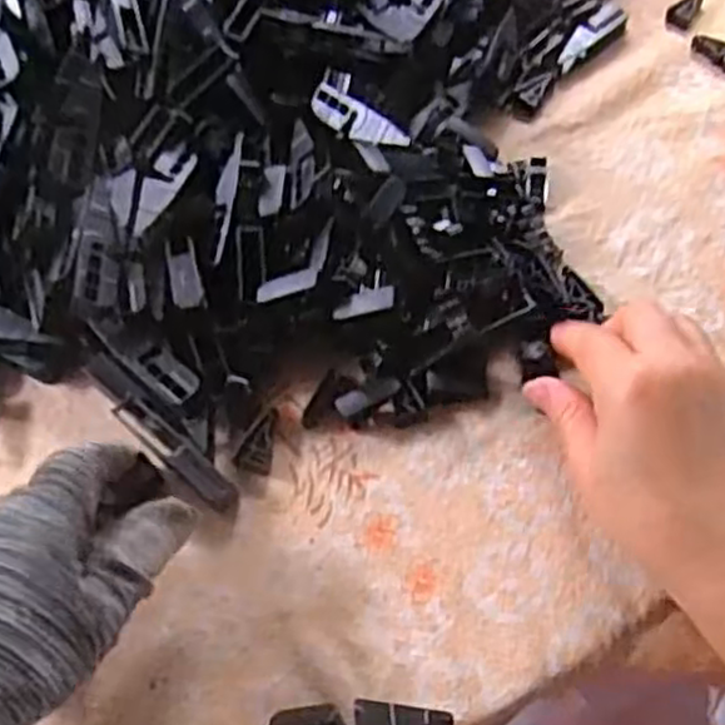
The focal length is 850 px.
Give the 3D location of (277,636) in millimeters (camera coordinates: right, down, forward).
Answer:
(-33, 110, 337)

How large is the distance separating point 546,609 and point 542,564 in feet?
0.064

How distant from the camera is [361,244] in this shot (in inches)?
15.47

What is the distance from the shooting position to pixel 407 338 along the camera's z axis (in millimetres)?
386

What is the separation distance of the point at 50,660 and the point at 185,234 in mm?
197

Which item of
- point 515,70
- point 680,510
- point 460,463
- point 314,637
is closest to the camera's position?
point 680,510

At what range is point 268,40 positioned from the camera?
1.483 feet

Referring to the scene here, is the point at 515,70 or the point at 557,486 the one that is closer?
the point at 557,486

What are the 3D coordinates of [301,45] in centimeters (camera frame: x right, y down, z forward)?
(-2.6, -15.2, 45.2)

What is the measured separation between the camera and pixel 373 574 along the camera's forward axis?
34.7 cm

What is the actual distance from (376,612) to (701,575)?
0.424 ft

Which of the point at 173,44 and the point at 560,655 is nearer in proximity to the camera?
the point at 560,655

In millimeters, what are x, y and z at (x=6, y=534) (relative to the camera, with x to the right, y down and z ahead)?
(-115, 58, 298)

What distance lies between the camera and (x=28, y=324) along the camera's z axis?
1.364ft

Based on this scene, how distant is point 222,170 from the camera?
0.418 m

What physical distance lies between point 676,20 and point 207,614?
1.414 ft

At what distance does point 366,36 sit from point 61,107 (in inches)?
5.74

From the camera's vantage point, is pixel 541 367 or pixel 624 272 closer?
pixel 541 367

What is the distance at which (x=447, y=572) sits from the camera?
1.123 feet

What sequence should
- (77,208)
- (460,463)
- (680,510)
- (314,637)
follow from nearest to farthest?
(680,510) → (314,637) → (460,463) → (77,208)

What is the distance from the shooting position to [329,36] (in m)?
0.452

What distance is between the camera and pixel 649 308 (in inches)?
13.97

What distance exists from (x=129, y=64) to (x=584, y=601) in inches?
12.75
